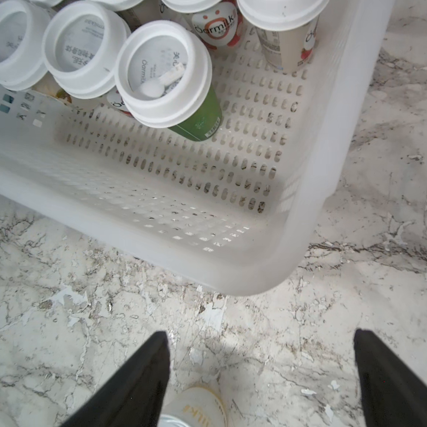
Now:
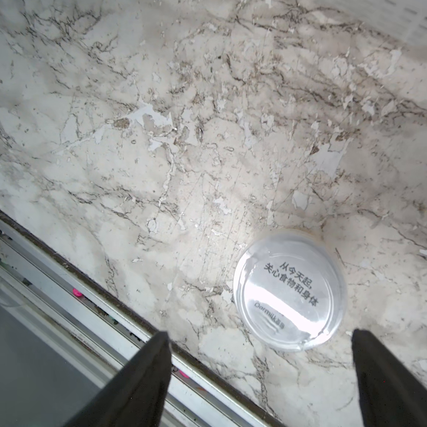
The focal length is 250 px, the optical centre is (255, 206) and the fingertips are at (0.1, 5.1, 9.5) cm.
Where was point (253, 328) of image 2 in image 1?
out of view
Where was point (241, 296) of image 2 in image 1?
out of view
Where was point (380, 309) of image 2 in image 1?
out of view
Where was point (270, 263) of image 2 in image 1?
out of view
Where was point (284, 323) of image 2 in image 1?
out of view
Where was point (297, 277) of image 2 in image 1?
out of view
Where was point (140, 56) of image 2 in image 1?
[63, 248]
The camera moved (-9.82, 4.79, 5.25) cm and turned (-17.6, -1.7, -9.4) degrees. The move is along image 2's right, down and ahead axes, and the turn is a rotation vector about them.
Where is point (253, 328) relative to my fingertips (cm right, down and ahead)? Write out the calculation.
Same point in image 1: out of view, so can't triangulate
Estimated depth: about 16.4 cm
Right of the camera: about -0.2 cm
Down from the camera: about 7.5 cm
From the fingertips = (right, down, depth) - fingertips = (-0.2, 7.5, 16.4) - (0.1, 5.1, 9.5) = (-0.3, 2.4, 6.9) cm
Between the fingers? no
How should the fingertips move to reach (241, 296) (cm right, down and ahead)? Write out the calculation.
Same point in image 1: out of view, so can't triangulate
Estimated depth: about 16.3 cm
Right of the camera: about -1.0 cm
Down from the camera: about 5.5 cm
From the fingertips = (right, down, depth) - fingertips = (-1.0, 5.5, 16.3) - (0.1, 5.1, 9.5) = (-1.1, 0.4, 6.8) cm
Between the fingers? no
